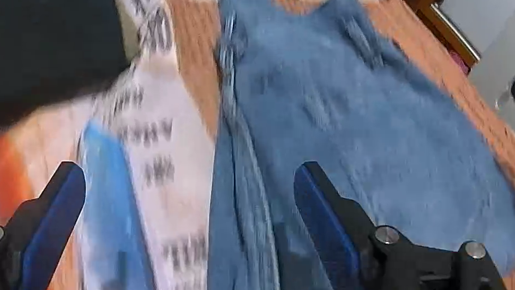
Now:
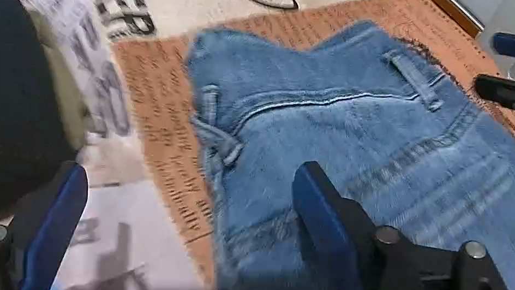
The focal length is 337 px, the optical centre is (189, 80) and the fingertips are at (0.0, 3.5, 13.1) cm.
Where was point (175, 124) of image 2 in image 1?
[201, 51]
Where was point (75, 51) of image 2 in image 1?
[133, 1]
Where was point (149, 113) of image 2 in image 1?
[184, 41]
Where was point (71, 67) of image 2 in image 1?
[130, 11]
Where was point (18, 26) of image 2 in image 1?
out of view
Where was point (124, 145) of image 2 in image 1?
[166, 58]
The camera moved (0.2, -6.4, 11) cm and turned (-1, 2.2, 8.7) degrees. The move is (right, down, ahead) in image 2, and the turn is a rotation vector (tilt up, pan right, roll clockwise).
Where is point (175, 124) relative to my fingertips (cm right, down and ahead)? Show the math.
Match in image 1: (201, 51)
Lens distortion: small
Without the rotation = (201, 51) rotated by (1, -2.2, -8.7) degrees = (183, 45)
Shift in y = 45 - 124 = -79 px
Pixels from centre = 45 - 80 = -35 px
Depth = (focal length × move down - pixels from centre × move ahead) / shift = (337 × (-6.4) - (-35) × 11) / (-79) = (-2156.8 - (-385)) / (-79) = -1771.8 / (-79) = 22.4 cm
Right of the camera = (x - centre x) × depth / focal length = (175 - 189) × 22.4 / 337 = -0.9 cm
Down from the camera = (y - centre y) × depth / focal length = (124 - 80) × 22.4 / 337 = 2.9 cm
From the fingertips = (right, down, depth) - fingertips = (-0.9, 2.9, 22.4) - (0.0, 3.5, 13.1) = (-0.9, -0.6, 9.3) cm
Between the fingers? no
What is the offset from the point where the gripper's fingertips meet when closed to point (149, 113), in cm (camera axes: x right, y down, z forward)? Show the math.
Match in image 1: (184, 41)
Lens distortion: small
Without the rotation = (184, 41) rotated by (1, -2.2, -8.7) degrees = (165, 37)
Shift in y = 37 - 113 = -76 px
Pixels from centre = 37 - 80 = -43 px
Depth = (focal length × move down - pixels from centre × move ahead) / shift = (337 × (-6.4) - (-43) × 11) / (-76) = (-2156.8 - (-473)) / (-76) = -1683.8 / (-76) = 22.2 cm
Right of the camera = (x - centre x) × depth / focal length = (149 - 189) × 22.2 / 337 = -2.6 cm
Down from the camera = (y - centre y) × depth / focal length = (113 - 80) × 22.2 / 337 = 2.2 cm
From the fingertips = (right, down, depth) - fingertips = (-2.6, 2.2, 22.2) - (0.0, 3.5, 13.1) = (-2.6, -1.3, 9.1) cm
Between the fingers? no
